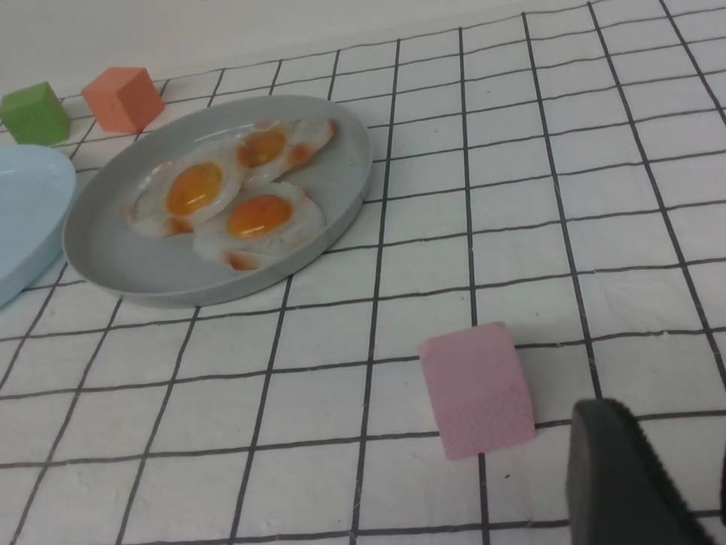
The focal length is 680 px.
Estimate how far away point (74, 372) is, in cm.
34.4
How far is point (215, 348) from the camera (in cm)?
33.7
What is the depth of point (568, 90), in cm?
43.7
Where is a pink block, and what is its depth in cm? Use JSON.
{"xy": [480, 390], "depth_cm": 24.7}
